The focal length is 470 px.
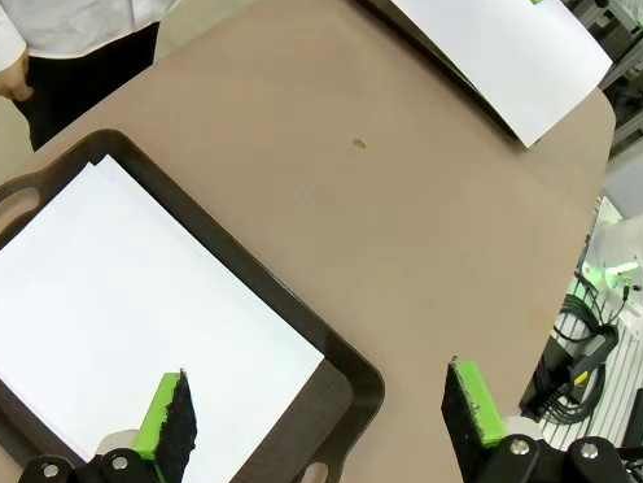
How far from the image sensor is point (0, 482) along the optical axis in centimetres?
30.5

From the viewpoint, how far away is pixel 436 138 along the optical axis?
0.61 metres

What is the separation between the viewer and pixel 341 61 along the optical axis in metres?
0.60

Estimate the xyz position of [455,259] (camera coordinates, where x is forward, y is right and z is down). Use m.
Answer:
(0.556, 0.165, 0.021)

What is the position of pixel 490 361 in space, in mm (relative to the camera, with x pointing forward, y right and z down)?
(528, 205, 144)

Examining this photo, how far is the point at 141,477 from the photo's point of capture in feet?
0.29

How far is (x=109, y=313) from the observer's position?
394 millimetres

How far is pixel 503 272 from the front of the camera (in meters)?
0.58

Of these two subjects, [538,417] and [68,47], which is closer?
[68,47]

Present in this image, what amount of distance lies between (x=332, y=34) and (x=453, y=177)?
258 mm

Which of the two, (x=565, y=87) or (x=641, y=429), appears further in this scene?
(x=641, y=429)

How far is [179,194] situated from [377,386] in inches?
10.75

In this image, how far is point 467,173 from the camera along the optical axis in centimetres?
61.1

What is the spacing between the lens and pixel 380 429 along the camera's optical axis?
0.45 m

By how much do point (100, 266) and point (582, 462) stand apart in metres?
0.42

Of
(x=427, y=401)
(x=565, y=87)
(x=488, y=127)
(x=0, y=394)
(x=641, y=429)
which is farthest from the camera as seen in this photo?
(x=641, y=429)

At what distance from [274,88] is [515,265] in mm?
386

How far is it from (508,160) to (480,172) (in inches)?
2.81

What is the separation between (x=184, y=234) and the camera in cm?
44.4

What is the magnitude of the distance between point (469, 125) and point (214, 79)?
0.37 m

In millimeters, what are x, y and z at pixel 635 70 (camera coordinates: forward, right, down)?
(2011, 1706, -921)

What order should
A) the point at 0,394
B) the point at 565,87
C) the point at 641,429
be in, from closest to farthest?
the point at 0,394 → the point at 565,87 → the point at 641,429

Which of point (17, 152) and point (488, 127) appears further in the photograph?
point (17, 152)
